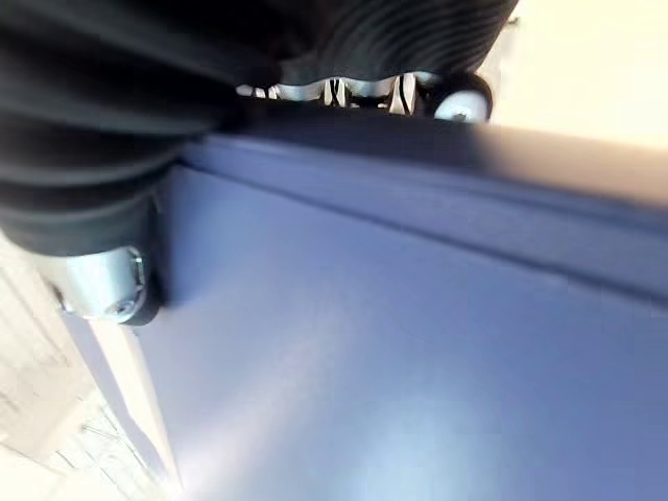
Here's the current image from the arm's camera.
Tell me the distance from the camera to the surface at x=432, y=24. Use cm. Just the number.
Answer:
6.2
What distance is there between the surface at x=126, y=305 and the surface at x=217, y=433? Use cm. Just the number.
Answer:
6.5
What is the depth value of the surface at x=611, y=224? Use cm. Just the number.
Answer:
3.8
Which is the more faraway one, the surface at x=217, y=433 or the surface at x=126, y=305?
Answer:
surface at x=217, y=433
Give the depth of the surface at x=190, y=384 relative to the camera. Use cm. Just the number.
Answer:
12.0
